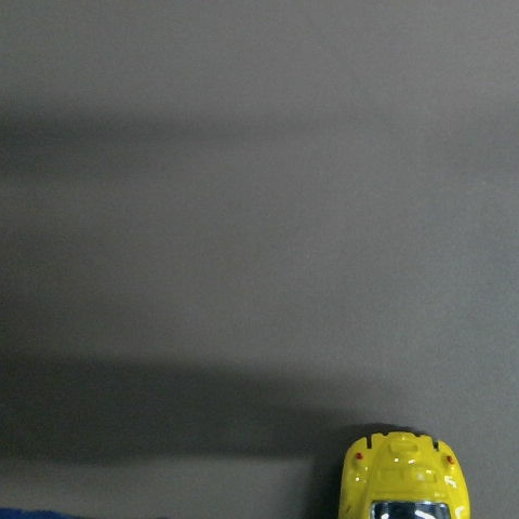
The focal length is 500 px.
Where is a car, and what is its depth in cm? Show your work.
Location: (401, 475)
Edge pixels: (342, 474), (462, 474)
Apparent size = 462 - 342 = 120 px
Real size: about 4.3 cm
Distance from the camera = focal length * real size / apparent size = 500 * 4.3 / 120 = 17.9 cm
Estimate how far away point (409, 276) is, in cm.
20.2
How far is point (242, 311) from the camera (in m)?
0.202
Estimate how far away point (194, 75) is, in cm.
20.8
